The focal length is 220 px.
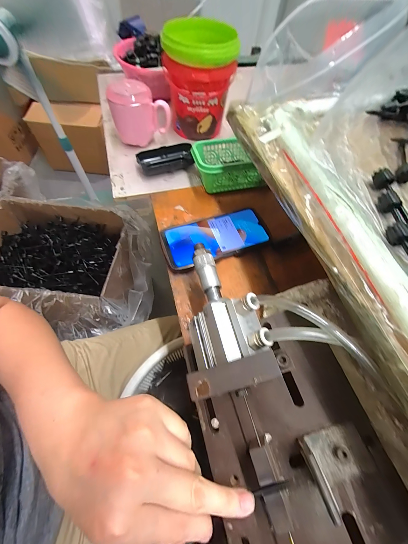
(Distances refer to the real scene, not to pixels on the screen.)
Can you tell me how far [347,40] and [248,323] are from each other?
1.273ft

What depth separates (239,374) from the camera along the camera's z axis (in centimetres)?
16.2

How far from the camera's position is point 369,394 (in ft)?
0.68

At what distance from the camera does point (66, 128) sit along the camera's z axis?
1.22m

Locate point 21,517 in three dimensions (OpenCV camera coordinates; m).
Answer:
(-0.185, 0.248, 0.219)

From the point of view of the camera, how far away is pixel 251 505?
0.15 meters

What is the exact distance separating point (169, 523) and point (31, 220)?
0.92 metres

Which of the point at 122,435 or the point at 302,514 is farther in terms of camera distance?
the point at 302,514

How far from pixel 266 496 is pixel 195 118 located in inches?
21.62

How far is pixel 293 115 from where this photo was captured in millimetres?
255

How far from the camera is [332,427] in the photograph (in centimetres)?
18.8

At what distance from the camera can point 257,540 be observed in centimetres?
17.6

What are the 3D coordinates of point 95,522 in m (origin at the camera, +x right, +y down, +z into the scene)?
(-0.056, 0.129, 0.112)

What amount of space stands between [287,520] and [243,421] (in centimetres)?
6.7

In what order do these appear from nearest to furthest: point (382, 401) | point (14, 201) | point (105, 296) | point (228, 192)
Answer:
point (382, 401), point (228, 192), point (105, 296), point (14, 201)

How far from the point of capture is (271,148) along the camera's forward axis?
0.24 metres

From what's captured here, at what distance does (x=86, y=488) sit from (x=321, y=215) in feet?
0.82

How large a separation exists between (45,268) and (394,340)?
82.6cm

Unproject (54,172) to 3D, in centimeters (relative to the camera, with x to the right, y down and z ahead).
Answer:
(-103.1, -68.6, 150.1)

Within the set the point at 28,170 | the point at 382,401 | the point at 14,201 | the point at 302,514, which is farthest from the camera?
the point at 28,170

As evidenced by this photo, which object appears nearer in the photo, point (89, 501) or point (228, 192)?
point (89, 501)

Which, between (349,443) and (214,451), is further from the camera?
(214,451)

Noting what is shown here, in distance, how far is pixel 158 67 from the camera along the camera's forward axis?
18.76 inches
